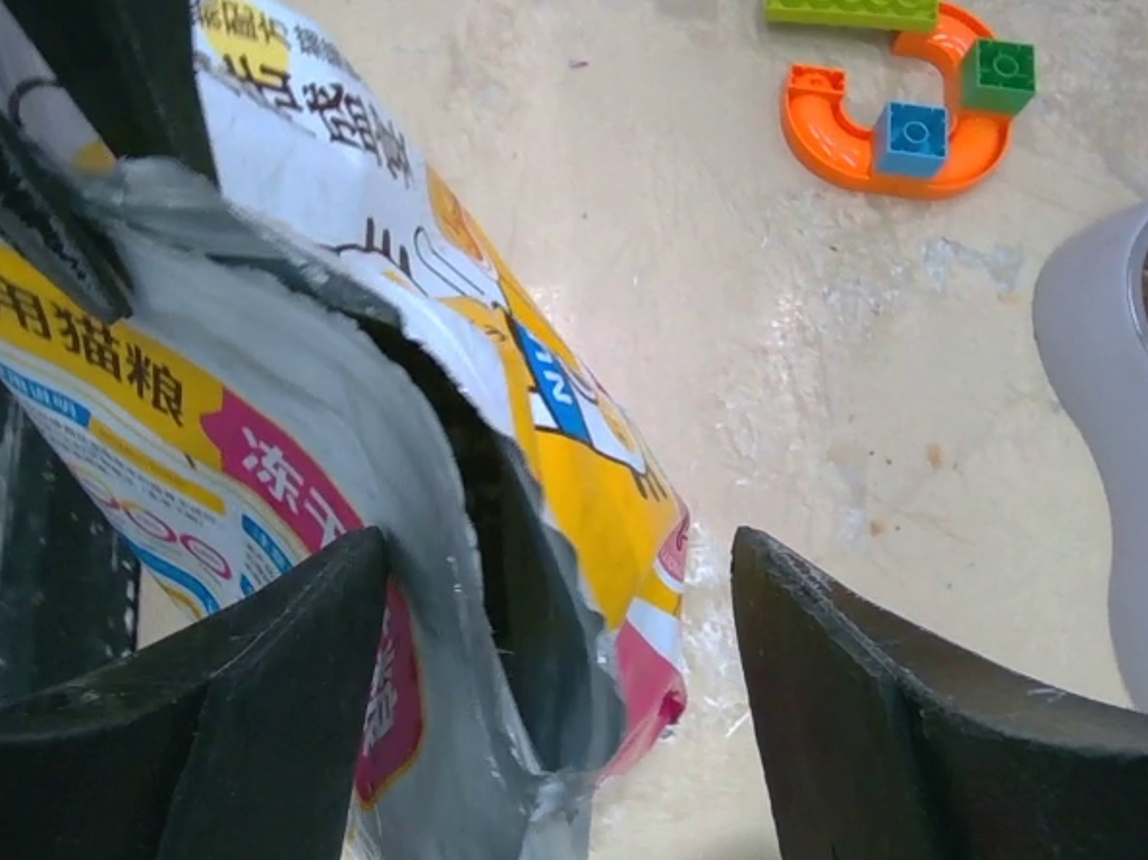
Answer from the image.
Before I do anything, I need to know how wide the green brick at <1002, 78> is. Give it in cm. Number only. 3.9
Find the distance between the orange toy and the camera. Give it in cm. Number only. 45.8
